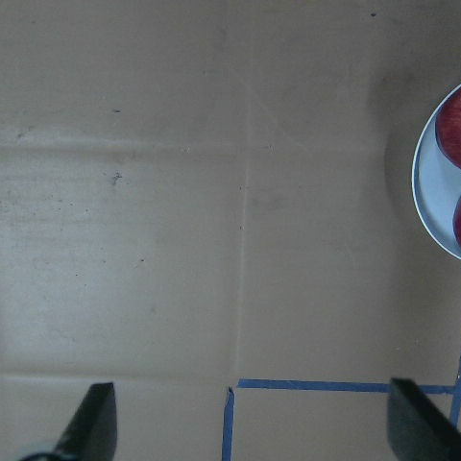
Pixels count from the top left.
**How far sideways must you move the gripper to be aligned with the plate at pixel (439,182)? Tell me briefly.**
Best guess: 19.2 cm right.

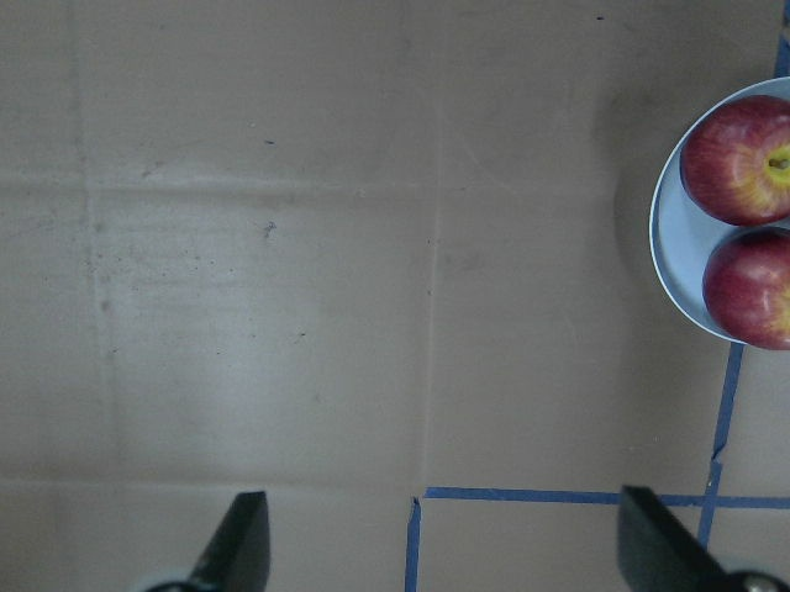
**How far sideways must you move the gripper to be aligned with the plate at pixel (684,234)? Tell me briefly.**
Best guess: 19.1 cm right.

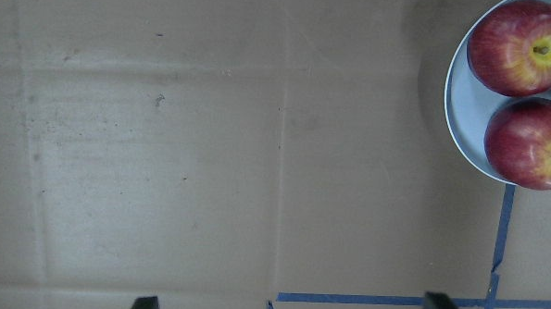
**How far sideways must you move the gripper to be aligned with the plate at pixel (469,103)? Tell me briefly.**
Best guess: 19.0 cm right.

